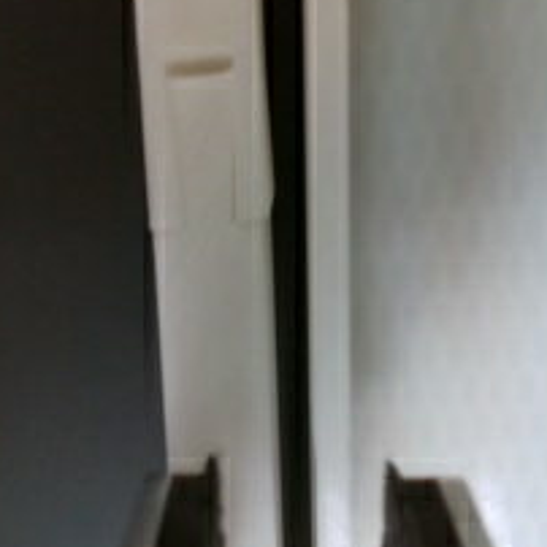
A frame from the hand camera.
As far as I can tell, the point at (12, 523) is 12 cm from the camera.
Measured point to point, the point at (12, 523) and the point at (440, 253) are 12 cm apart.
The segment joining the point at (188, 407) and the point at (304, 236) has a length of 3 cm.
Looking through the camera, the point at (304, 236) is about 9 cm away.
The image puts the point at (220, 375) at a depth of 8 cm.
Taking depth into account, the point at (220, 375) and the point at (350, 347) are 4 cm apart.
